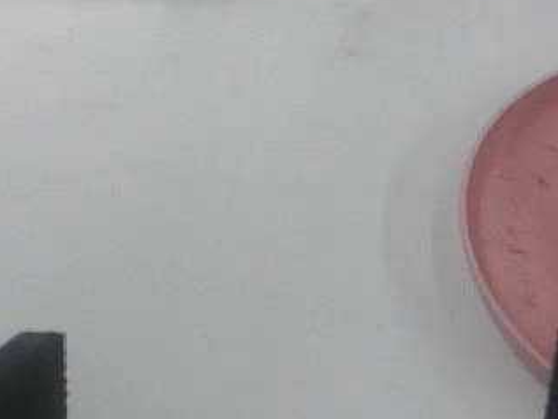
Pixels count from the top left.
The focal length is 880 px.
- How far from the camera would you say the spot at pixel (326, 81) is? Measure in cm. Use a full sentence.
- The spot at pixel (326, 81) has a depth from the camera of 47.9 cm.
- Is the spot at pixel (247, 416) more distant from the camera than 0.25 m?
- Yes
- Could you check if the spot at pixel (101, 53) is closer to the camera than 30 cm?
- No
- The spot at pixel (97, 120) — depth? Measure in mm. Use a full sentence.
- Relative to the camera, the spot at pixel (97, 120) sits at a depth of 474 mm.
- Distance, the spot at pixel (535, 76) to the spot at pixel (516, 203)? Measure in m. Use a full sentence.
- Measured point to point, the spot at pixel (535, 76) and the spot at pixel (516, 203) are 0.091 m apart.
